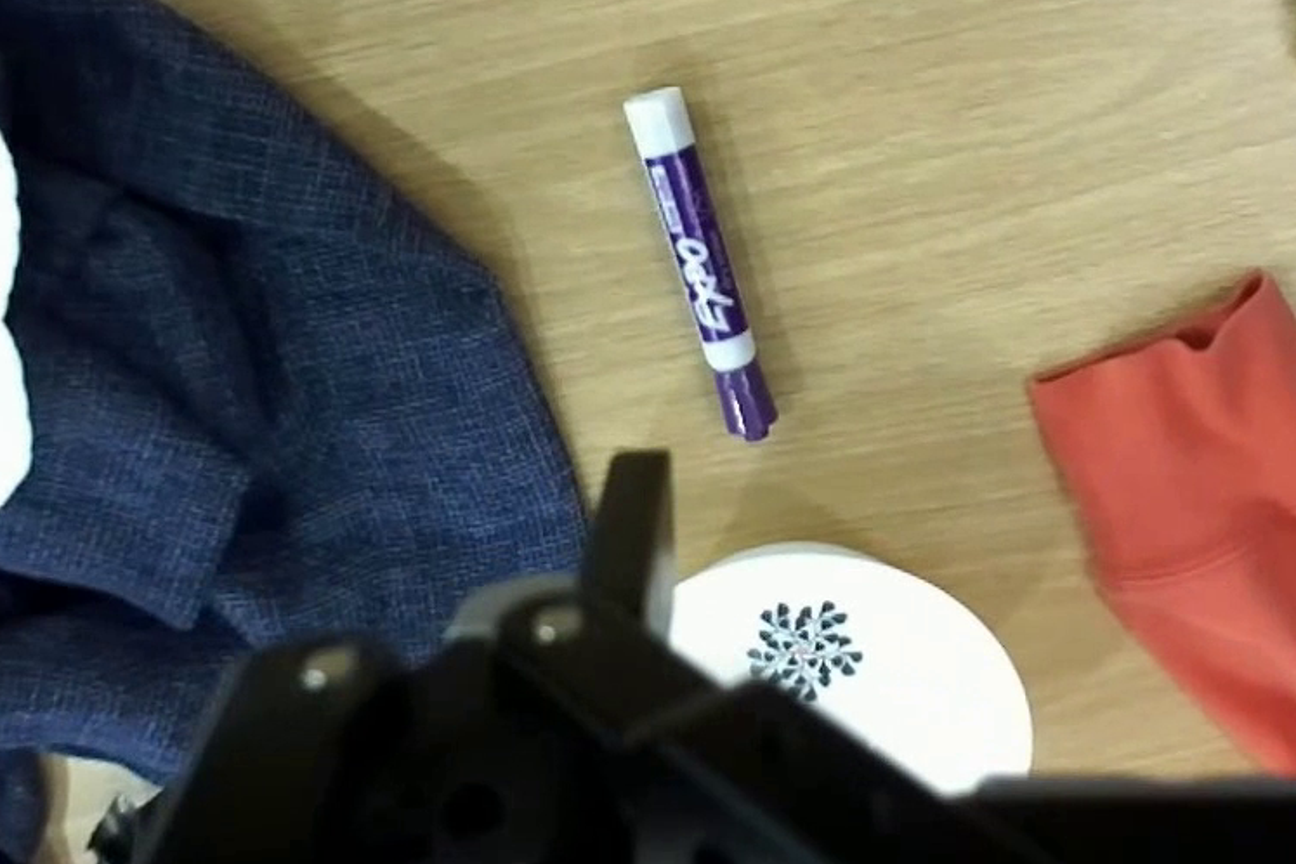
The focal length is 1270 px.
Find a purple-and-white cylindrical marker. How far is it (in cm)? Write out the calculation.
Pixel: (658, 118)
Edge pixels: (649, 91), (761, 437)
Apparent size = √((761 − 649)² + (437 − 91)²) = 364 px
Physical size ≈ 12.0 cm
Distance from the camera = focal length × physical size ÷ apparent size = 1270 × 12.0 ÷ 364 = 41.9 cm
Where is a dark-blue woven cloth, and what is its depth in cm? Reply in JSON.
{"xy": [302, 469], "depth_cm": 44.7}
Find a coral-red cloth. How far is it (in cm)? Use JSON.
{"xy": [1213, 448], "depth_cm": 42.7}
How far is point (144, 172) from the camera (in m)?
0.391
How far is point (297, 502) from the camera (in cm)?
44.7
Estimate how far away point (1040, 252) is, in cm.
42.1
